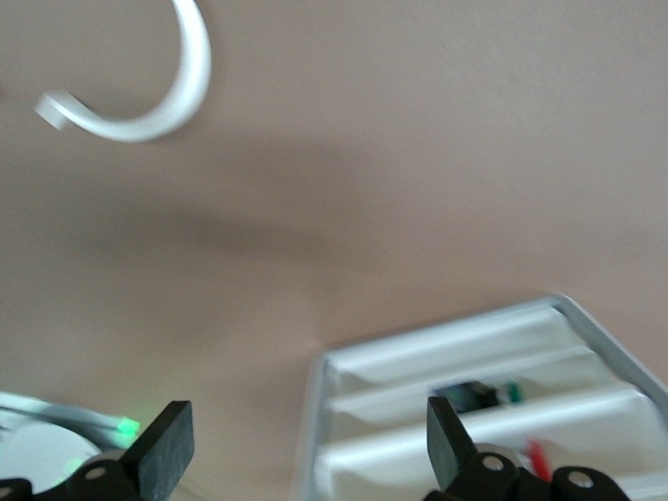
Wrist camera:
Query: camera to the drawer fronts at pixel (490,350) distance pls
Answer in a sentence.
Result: The camera is 427 mm from the drawer fronts at pixel (490,350).
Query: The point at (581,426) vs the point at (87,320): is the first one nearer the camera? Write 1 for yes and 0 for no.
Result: 1
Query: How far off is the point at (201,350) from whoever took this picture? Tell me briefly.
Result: About 492 mm.
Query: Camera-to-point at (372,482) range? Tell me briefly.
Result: Roughly 334 mm from the viewpoint.
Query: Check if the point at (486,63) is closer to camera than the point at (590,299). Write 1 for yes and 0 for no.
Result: 1
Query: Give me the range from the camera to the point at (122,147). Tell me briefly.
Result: I'd estimate 398 mm.
